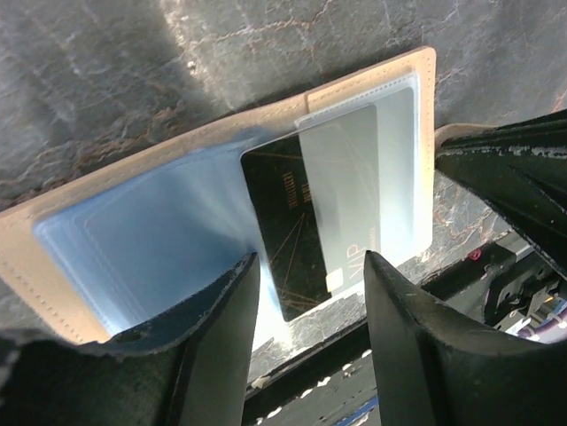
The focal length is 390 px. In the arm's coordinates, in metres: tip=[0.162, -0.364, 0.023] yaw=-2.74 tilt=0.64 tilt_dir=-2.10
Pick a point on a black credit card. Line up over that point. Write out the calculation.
Black credit card: at (284, 213)
Where the gripper would land: (301, 252)
Gap right in the picture ≈ -0.007 m
Gap up in the picture ≈ 0.020 m
Picture right, in the arm's axes = (cos(yaw), sin(yaw)) = (cos(-2.74), sin(-2.74)) = (-0.920, -0.391)
Picture up, in the arm's axes = (-sin(yaw), cos(yaw)) = (0.391, -0.920)
Move = gap right × picture right + gap up × picture up = -0.007 × (-0.920, -0.391) + 0.020 × (0.391, -0.920) = (0.014, -0.016) m
Target = tip + move = (0.162, -0.364) + (0.014, -0.016) = (0.176, -0.380) m
Length of the move = √(0.014² + (-0.016)²) = 0.021 m
Lined up to begin with (within 0.02 m)? 0.021 ≥ 0.02, so no
